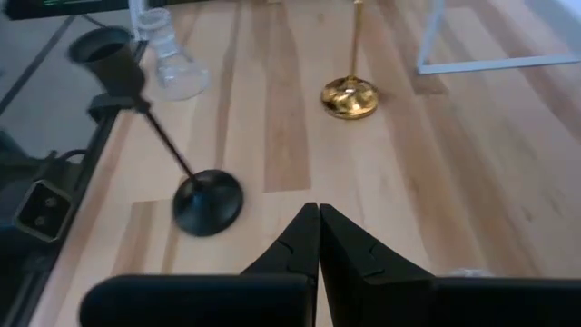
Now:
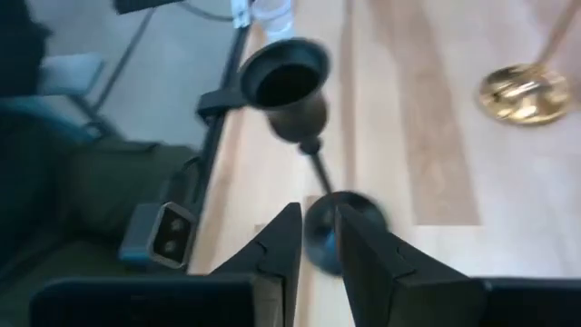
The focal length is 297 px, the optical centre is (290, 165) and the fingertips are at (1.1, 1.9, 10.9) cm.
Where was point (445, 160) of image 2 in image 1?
[292, 144]
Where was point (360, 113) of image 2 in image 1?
[234, 112]
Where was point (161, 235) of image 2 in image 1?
[30, 208]
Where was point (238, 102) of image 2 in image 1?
[128, 103]
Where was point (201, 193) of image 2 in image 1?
[84, 180]
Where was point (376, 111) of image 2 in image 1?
[246, 111]
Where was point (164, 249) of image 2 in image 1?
[35, 223]
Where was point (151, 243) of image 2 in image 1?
[18, 214]
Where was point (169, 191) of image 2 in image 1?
[45, 172]
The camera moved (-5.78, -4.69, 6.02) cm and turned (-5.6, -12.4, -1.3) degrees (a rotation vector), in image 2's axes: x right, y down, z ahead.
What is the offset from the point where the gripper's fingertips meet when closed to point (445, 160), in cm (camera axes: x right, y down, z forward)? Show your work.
Match in image 1: (292, 144)
Lens distortion: small
Without the rotation = (292, 144) rotated by (5.6, 12.4, 1.3) degrees = (359, 114)
Parallax in x = 359 - 445 = -86 px
Pixels from centre = 359 - 290 = 69 px
Depth = (focal length * move right - pixels from centre * move ahead) / parallax = (297 * (-5.78) - 69 * 6.02) / (-86) = (-1716.66 - 415.38) / (-86) = -2132.04 / (-86) = 24.8 cm
Right of the camera = (x - centre x) * depth / focal length = (445 - 290) * 24.8 / 297 = 12.9 cm
Down from the camera = (y - centre y) * depth / focal length = (160 - 165) * 24.8 / 297 = -0.4 cm
From the fingertips = (right, down, depth) - fingertips = (12.9, -0.4, 24.8) - (1.1, 1.9, 10.9) = (11.8, -2.3, 13.9) cm
Between the fingers? no
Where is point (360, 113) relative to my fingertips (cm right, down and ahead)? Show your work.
Match in image 1: (234, 112)
Lens distortion: small
Without the rotation = (234, 112) rotated by (5.6, 12.4, 1.3) degrees = (300, 82)
Parallax in x = 300 - 360 = -60 px
Pixels from centre = 300 - 290 = 10 px
Depth = (focal length * move right - pixels from centre * move ahead) / parallax = (297 * (-5.78) - 10 * 6.02) / (-60) = (-1716.66 - 60.2) / (-60) = -1776.86 / (-60) = 29.6 cm
Right of the camera = (x - centre x) * depth / focal length = (360 - 290) * 29.6 / 297 = 7.0 cm
Down from the camera = (y - centre y) * depth / focal length = (113 - 165) * 29.6 / 297 = -5.2 cm
From the fingertips = (right, down, depth) - fingertips = (7.0, -5.2, 29.6) - (1.1, 1.9, 10.9) = (5.9, -7.1, 18.7) cm
Between the fingers? no
